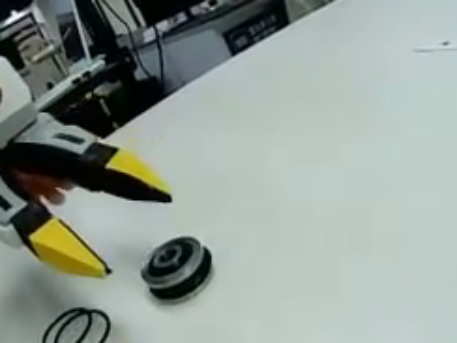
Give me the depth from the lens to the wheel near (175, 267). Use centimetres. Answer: Maybe 23.0 centimetres.
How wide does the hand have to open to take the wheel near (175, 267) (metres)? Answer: Close to 0.042 metres.
